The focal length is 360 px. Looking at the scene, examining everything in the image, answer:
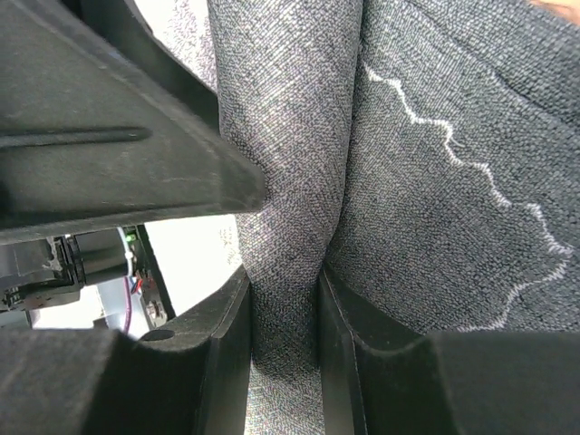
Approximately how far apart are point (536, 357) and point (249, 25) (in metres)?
0.103

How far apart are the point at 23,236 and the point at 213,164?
0.051 m

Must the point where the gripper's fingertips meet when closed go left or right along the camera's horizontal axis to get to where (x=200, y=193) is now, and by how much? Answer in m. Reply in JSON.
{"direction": "left", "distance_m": 0.024}

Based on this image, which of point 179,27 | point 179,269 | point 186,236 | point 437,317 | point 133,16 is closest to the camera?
point 437,317

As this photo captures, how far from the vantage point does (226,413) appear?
7.0cm

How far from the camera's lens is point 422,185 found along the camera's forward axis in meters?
0.114

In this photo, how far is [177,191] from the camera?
0.098 m

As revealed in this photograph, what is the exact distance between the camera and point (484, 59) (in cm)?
9.3

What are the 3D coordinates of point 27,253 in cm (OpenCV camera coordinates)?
(-23.9, 2.9, 32.0)

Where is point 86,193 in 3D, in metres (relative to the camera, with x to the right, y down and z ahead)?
(-0.055, -0.008, 0.095)

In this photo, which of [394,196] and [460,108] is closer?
[460,108]

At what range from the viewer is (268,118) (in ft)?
0.347

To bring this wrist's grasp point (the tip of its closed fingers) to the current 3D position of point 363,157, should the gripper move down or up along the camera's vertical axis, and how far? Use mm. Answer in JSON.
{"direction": "up", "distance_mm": 42}

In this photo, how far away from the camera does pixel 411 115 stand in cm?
11.2

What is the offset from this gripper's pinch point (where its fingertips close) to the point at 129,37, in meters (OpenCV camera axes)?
(-0.069, -0.100, 0.005)

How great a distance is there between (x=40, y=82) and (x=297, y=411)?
132 millimetres

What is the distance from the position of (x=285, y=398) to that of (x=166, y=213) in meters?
0.083

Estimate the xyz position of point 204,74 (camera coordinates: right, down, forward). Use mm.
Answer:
(-52, -88, 213)

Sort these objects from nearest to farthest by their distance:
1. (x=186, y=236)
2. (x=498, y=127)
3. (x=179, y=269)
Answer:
(x=498, y=127)
(x=186, y=236)
(x=179, y=269)

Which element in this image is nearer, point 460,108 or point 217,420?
point 217,420

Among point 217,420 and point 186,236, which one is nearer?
point 217,420

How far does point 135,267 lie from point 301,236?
1.085 ft

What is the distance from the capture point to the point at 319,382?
0.132m

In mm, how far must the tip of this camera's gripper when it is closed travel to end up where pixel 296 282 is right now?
27

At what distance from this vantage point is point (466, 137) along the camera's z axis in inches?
3.95

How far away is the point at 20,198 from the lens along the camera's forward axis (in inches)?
3.68
